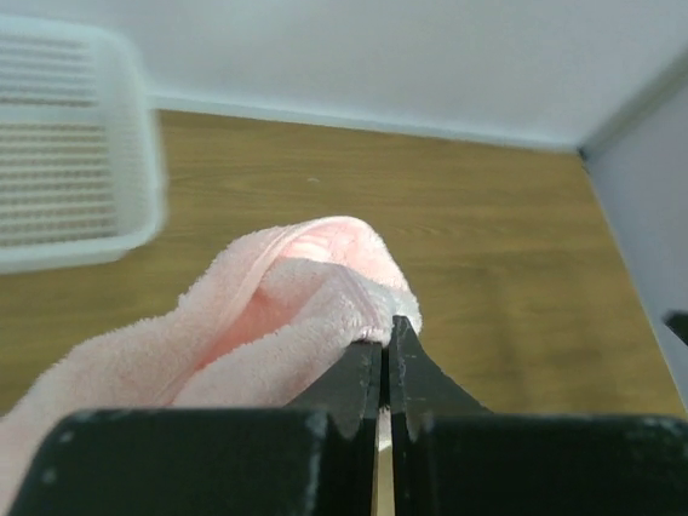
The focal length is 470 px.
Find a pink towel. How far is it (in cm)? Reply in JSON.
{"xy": [281, 303], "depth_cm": 13.7}
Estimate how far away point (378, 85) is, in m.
0.677
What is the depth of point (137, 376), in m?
0.133
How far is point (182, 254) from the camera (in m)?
0.528
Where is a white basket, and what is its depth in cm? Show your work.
Pixel: (81, 165)
Edges: (82, 27), (82, 264)
Apparent size = 264 − 27 = 237 px
Physical size ≈ 24.8 cm
Distance = focal length × physical size / apparent size = 470 × 24.8 / 237 = 49.2 cm
